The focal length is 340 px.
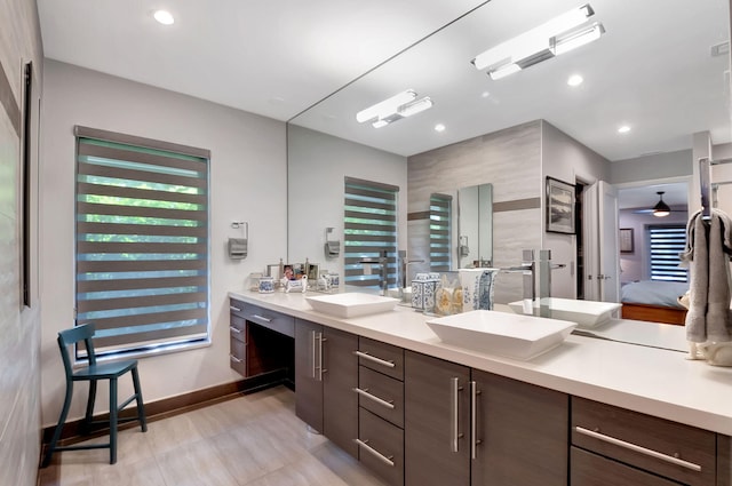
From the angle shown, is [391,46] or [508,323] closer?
[508,323]

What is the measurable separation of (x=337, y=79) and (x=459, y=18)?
3.29ft

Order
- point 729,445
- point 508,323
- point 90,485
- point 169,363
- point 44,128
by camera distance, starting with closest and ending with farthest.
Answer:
point 729,445 → point 508,323 → point 90,485 → point 44,128 → point 169,363

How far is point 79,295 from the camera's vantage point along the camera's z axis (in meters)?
2.30

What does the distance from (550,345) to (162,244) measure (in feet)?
8.69

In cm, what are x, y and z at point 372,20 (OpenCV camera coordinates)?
(3, -123, 188)

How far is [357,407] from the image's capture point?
167 cm

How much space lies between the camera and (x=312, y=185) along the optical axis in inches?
123

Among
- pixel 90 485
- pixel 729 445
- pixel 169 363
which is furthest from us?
pixel 169 363

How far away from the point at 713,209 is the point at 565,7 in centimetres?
111

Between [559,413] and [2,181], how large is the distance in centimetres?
164

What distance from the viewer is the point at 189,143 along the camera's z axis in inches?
109

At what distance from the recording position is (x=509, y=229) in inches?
69.6

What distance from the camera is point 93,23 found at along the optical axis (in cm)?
189

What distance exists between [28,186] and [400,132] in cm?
196

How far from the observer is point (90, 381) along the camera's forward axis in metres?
2.21

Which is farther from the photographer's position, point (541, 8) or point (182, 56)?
point (182, 56)

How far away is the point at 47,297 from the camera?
2.19 m

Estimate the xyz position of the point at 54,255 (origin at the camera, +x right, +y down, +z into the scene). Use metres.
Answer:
(-2.02, 0.08, 2.21)

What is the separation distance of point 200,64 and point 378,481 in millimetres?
2802

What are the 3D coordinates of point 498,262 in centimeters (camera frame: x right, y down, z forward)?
(70, 10, 181)

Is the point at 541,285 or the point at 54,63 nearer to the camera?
the point at 541,285

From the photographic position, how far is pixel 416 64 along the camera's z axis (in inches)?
85.8
